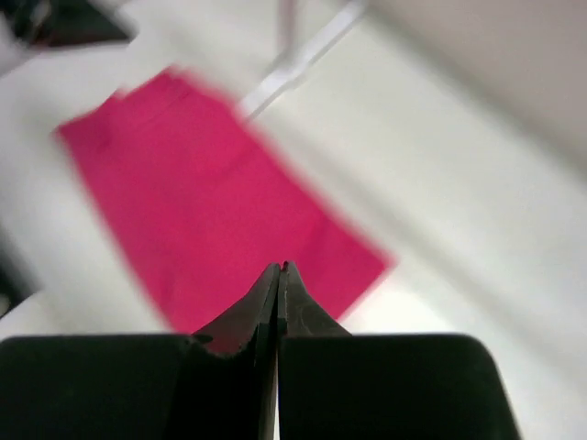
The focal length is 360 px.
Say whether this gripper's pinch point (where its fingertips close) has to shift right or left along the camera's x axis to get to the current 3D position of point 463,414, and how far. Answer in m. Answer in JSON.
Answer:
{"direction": "right", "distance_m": 0.019}

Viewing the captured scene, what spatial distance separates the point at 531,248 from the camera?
0.529 meters

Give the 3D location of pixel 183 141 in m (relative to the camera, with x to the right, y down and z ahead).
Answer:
(-0.174, -0.126, 0.565)

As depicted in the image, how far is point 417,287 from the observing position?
0.506 m

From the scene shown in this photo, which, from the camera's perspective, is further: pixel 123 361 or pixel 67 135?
pixel 67 135

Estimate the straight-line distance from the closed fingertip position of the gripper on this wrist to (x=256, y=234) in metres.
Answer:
0.369

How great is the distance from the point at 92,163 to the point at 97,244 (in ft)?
0.434

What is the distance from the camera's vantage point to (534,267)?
1.703 feet

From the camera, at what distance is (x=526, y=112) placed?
1.879 ft

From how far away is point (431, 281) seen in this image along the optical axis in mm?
509

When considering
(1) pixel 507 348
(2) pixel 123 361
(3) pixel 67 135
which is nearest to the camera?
(2) pixel 123 361

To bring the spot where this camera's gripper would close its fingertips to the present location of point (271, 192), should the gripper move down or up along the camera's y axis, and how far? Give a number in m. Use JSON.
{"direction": "up", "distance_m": 0.064}

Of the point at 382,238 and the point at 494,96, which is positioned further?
the point at 494,96

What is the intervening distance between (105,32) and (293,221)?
12.27 inches

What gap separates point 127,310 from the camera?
0.485 metres

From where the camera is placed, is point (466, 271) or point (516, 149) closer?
point (466, 271)

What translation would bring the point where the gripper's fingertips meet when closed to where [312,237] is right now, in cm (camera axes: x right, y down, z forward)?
(2.9, 0.2, 36.4)

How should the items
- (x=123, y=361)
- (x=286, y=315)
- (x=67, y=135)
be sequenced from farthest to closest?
(x=67, y=135)
(x=286, y=315)
(x=123, y=361)

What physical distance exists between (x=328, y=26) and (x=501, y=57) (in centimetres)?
29.3

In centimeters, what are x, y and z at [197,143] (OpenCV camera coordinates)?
(-15.1, -12.3, 56.0)

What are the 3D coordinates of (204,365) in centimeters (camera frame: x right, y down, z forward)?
(-1.0, 1.6, 4.0)

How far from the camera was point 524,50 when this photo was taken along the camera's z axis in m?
0.516

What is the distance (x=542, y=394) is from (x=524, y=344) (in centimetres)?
6.3

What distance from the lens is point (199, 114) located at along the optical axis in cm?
58.2

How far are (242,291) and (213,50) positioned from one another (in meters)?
0.431

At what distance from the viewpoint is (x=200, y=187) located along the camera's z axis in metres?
0.536

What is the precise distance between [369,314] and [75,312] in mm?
396
